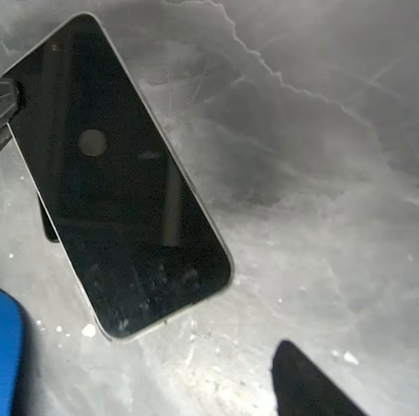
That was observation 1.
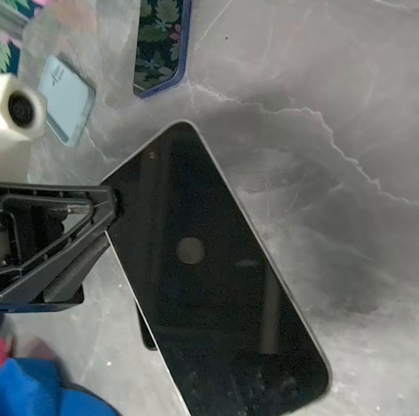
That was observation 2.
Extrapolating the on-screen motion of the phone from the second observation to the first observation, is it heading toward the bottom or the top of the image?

The top.

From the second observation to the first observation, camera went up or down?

Down.

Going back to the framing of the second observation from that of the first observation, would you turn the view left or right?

Left.

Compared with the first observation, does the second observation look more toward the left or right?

Left.

